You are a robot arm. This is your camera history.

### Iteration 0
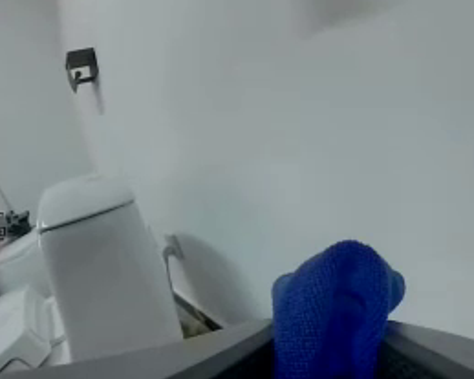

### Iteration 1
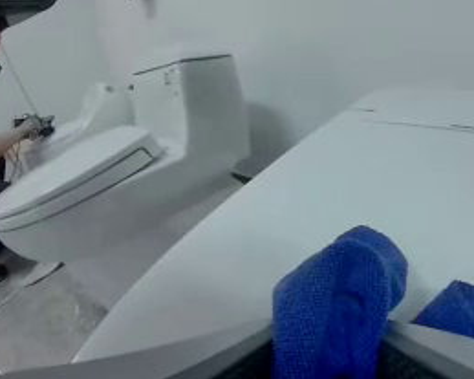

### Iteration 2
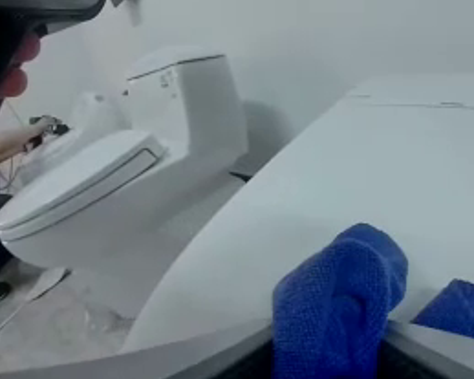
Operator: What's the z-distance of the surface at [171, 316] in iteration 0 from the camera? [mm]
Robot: 543 mm
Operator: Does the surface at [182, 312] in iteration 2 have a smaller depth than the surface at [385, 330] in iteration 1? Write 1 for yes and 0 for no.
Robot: 0
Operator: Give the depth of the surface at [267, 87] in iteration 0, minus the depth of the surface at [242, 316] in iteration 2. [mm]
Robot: 196 mm
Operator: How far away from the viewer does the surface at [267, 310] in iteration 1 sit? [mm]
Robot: 151 mm
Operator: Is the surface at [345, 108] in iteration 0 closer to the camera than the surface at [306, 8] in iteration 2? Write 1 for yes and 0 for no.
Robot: 1
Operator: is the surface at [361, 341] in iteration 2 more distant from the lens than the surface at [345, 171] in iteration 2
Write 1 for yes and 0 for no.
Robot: 0
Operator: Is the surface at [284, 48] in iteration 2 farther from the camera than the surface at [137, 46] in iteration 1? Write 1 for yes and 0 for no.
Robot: 0
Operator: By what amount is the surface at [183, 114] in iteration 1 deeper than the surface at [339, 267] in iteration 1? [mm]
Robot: 625 mm
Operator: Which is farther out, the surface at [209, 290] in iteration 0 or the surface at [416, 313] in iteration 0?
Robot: the surface at [209, 290] in iteration 0
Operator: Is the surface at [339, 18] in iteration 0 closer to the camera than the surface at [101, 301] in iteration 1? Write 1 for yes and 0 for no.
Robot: 1
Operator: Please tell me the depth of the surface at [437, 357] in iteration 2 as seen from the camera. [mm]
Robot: 58 mm
